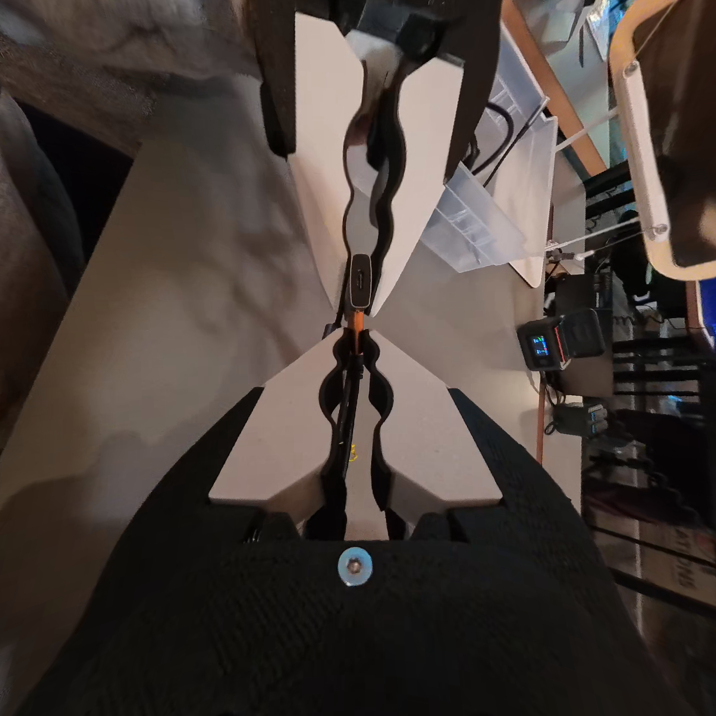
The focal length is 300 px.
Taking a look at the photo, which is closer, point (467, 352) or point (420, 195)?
point (420, 195)

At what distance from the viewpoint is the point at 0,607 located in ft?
0.503

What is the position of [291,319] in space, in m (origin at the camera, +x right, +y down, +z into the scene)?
(-0.058, -0.033, 0.260)

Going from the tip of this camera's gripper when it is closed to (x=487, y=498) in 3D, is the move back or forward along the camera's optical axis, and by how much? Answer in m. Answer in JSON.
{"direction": "back", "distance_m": 0.089}

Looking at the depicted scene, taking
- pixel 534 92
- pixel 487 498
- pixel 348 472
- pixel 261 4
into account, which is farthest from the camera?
pixel 534 92

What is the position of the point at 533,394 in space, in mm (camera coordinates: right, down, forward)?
(287, 60, 492)

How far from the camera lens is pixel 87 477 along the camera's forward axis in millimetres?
176

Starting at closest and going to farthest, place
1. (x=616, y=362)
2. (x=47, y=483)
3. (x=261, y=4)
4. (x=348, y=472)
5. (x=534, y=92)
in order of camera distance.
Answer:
(x=261, y=4)
(x=47, y=483)
(x=348, y=472)
(x=534, y=92)
(x=616, y=362)

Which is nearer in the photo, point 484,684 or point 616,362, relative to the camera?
point 484,684

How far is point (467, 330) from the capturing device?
40.5 cm

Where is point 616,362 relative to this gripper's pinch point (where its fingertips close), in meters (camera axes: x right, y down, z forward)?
(1.200, 0.033, 1.239)

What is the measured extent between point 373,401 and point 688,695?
4393mm

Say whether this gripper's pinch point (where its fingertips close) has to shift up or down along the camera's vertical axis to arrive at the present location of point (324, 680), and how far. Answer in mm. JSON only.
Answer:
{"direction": "down", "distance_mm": 56}

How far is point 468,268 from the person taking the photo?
0.387 meters

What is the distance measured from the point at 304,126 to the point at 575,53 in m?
0.875

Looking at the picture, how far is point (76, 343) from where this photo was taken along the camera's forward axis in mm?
179

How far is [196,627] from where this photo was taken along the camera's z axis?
0.143ft

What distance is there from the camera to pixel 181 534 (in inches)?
2.30

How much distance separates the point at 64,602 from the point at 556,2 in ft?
3.447

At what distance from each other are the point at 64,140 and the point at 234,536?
44.1 centimetres

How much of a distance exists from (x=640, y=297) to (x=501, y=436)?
9.362 ft

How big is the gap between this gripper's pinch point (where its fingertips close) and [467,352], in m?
0.288

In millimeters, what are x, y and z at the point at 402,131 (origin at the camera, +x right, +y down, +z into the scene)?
(18, -89, 119)

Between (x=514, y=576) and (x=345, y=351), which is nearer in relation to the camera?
(x=514, y=576)

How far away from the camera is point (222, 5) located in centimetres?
14.0

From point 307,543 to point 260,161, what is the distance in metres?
0.294

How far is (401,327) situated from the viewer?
33.4cm
